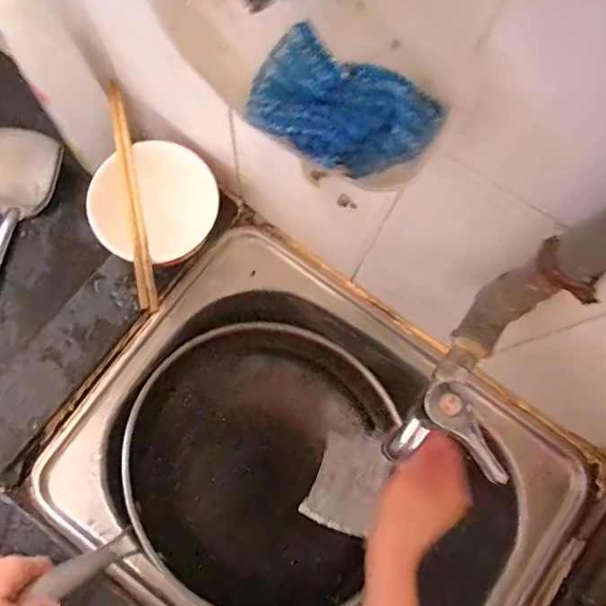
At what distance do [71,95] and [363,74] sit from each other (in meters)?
0.362

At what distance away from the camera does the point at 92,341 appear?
524 millimetres

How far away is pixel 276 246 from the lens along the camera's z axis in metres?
0.568

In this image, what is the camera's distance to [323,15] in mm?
243

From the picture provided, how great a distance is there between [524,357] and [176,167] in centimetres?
67.5

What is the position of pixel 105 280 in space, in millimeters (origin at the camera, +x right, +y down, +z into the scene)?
(-214, -24, 534)

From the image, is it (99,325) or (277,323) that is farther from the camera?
(277,323)

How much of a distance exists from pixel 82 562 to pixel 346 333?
1.155 ft

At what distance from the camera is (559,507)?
0.535 metres

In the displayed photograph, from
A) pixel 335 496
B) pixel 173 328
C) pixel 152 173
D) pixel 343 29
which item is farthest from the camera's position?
pixel 335 496

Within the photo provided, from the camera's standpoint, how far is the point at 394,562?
0.388 meters

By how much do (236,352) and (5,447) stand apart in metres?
0.277

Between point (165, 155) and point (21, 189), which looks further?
point (21, 189)

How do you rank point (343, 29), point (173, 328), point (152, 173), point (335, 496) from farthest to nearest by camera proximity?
1. point (335, 496)
2. point (173, 328)
3. point (152, 173)
4. point (343, 29)

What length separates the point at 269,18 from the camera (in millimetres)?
240

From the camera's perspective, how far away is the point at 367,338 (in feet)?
1.905

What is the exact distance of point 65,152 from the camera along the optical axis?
1.854ft

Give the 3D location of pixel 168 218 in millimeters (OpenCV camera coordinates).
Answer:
(-132, -82, 493)

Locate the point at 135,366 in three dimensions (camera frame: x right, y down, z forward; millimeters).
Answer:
(-183, 69, 540)

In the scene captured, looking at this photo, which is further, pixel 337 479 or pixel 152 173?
pixel 337 479

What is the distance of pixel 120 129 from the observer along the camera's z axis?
1.593ft

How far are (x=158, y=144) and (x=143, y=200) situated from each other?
5.8 cm

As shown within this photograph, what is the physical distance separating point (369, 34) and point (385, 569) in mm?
360
